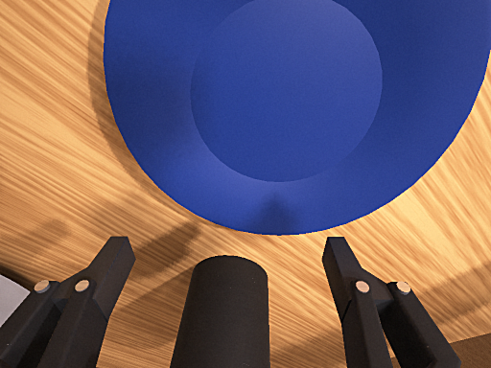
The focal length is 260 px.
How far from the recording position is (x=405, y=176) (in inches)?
6.81

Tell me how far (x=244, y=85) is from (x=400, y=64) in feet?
0.285

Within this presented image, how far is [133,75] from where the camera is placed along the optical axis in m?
0.143

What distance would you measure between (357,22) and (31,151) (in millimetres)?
238

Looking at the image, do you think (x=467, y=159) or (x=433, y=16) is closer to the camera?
(x=433, y=16)

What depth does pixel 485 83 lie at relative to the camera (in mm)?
151

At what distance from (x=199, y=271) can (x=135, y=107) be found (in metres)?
0.173

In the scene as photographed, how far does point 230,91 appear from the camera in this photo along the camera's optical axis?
6.18 inches

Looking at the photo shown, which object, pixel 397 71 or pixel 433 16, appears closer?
pixel 433 16

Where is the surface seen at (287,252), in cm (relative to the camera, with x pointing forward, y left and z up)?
(25.5, -4.3, -6.8)

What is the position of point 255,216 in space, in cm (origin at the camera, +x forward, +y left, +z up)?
(20.6, -0.8, -2.6)

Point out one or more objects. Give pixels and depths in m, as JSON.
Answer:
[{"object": "plate", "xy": [291, 101], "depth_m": 0.159}, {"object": "mug", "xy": [225, 316], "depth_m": 0.213}]

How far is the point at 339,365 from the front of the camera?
42.9 centimetres

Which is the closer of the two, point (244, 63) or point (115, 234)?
point (244, 63)

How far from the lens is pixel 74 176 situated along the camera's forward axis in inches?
8.21

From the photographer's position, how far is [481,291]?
279 mm

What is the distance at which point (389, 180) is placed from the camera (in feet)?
0.582

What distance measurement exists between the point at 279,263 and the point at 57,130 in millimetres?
224
